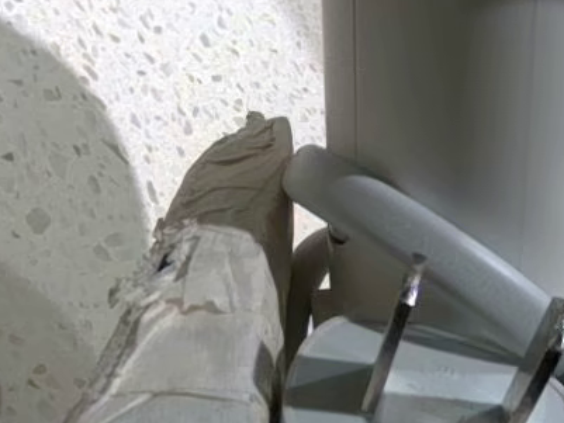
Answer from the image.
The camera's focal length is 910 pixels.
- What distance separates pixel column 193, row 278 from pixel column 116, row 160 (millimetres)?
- The segment joining pixel column 193, row 278 and pixel column 116, row 160 has a length of 77 millimeters.
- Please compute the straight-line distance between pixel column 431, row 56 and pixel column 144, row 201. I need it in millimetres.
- In the real scene, pixel column 431, row 56 and pixel column 144, row 201 are separated by 96 millimeters, point to point.
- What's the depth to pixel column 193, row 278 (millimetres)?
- The distance between the lens and pixel column 193, row 278 is 106 millimeters.
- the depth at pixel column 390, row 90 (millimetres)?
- Pixel column 390, row 90 is at a depth of 100 millimeters.
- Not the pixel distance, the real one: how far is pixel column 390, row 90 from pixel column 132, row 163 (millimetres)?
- Pixel column 390, row 90 and pixel column 132, row 163 are 92 millimeters apart.
